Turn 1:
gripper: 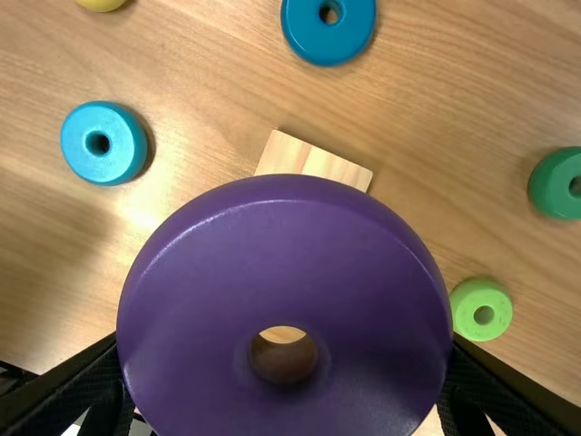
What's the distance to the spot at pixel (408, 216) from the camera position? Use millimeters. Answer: 293 mm
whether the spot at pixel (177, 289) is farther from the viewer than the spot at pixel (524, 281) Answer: no
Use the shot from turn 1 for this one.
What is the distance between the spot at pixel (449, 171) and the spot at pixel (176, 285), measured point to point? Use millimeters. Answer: 270 mm
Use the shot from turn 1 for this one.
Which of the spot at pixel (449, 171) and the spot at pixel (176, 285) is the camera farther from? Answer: the spot at pixel (449, 171)
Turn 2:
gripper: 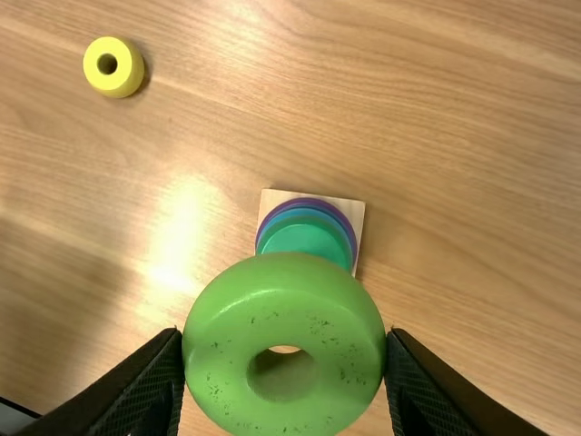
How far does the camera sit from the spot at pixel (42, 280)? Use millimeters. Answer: 331 mm
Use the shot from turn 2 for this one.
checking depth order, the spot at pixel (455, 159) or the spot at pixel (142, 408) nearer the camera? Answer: the spot at pixel (142, 408)
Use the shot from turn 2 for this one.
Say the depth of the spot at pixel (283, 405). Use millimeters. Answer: 98 mm
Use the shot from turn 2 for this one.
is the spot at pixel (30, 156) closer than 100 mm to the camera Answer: no
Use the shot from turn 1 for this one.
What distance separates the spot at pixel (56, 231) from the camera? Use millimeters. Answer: 294 mm
